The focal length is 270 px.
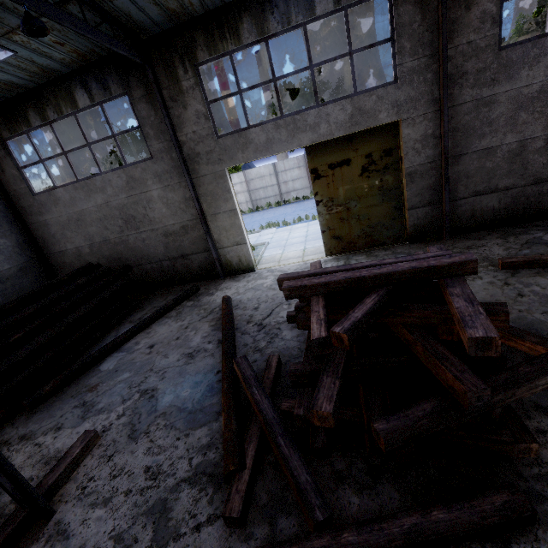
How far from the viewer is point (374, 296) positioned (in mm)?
3801

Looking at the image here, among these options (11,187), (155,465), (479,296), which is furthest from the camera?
(11,187)

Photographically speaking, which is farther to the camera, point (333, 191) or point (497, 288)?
point (333, 191)

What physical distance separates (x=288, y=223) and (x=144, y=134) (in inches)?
375

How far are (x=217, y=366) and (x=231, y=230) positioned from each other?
18.2 ft

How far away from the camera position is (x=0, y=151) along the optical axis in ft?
33.7

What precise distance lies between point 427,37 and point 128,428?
1140 centimetres

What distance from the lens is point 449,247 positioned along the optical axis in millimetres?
8438

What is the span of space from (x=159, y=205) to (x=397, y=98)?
8.51 meters

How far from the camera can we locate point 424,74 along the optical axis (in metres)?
7.48

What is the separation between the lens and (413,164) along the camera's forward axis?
841 centimetres

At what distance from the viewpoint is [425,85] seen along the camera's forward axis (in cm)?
757

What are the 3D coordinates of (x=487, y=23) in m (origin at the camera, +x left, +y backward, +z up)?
(-5.37, -6.88, 6.29)

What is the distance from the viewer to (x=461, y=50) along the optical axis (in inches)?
282

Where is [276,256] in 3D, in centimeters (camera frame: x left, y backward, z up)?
(-9, -1214, 78)

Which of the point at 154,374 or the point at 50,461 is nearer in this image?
the point at 50,461

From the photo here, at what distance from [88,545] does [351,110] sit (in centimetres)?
1047

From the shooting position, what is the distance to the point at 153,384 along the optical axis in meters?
5.91

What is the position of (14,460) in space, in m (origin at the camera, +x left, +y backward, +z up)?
(4.67, -4.95, -3.36)

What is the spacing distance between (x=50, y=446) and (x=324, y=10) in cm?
1172

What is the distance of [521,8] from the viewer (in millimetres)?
77875

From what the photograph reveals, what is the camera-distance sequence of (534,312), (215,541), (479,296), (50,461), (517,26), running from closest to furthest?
1. (215,541)
2. (50,461)
3. (534,312)
4. (479,296)
5. (517,26)

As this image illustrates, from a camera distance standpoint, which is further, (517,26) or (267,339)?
(517,26)
